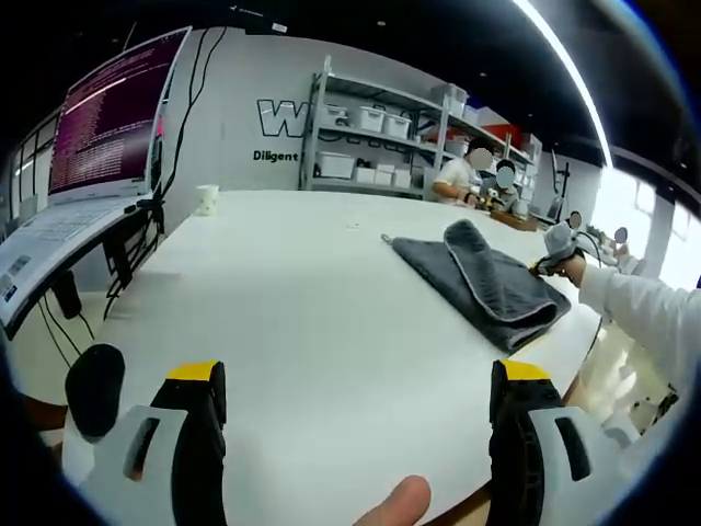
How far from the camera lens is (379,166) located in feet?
8.52

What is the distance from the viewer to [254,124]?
2108mm

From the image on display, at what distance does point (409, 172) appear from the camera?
8.898 ft

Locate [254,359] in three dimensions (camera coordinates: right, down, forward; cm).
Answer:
(-9.1, 9.0, 18.5)

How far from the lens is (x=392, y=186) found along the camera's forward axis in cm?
261.5

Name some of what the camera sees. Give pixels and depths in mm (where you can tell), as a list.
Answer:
- white tabletop (296,318): 251 mm
- folded grey quilted towel (487,285)

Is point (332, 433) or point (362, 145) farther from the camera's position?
point (362, 145)

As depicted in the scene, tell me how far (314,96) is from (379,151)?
44.70 inches

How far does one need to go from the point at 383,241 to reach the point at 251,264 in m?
0.30

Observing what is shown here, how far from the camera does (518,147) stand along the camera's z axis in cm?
369.8

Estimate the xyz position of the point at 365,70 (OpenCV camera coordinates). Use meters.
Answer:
(0.142, -2.483, 2.247)

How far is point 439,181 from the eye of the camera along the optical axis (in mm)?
1634

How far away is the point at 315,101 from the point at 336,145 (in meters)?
0.63

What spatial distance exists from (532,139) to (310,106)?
14.534 feet

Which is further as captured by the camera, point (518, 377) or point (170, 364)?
point (170, 364)

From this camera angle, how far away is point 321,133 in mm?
2461

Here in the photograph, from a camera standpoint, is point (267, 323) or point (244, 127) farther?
point (244, 127)

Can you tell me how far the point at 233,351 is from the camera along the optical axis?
0.19 meters
